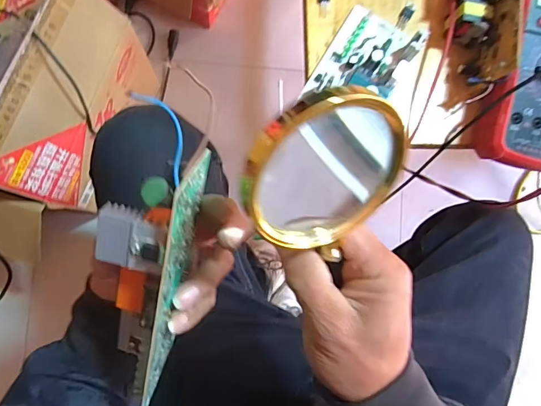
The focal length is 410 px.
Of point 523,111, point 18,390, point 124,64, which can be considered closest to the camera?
point 18,390

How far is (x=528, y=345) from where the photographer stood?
100.0cm

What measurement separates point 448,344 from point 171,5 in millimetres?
847

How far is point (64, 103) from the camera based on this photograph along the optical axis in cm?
58.7

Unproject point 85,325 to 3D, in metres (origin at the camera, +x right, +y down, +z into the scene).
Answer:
(-0.144, 0.095, 0.314)

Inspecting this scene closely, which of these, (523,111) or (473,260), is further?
(473,260)

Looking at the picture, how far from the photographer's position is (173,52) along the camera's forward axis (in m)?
0.924

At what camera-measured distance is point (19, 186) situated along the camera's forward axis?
0.577 meters

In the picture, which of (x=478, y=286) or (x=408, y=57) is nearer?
(x=408, y=57)

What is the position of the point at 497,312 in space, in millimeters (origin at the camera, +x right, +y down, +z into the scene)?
(274, 132, 494)

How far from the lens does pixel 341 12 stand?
1.245 feet

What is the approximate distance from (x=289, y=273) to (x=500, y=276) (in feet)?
1.299

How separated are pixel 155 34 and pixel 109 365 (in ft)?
2.693

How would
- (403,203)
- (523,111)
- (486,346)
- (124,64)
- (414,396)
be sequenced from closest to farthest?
(414,396), (523,111), (486,346), (124,64), (403,203)

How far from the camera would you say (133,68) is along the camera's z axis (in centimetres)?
70.9

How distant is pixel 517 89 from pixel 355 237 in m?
0.209

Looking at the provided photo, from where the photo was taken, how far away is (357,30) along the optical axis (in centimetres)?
37.4

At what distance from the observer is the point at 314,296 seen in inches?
9.32

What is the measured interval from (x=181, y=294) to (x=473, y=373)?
0.373 meters

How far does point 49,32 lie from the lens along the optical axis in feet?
1.802

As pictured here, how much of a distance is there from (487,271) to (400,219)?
16.17 inches

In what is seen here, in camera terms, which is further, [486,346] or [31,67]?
[31,67]

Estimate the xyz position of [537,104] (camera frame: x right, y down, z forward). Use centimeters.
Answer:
(22.3, -8.2, 34.5)
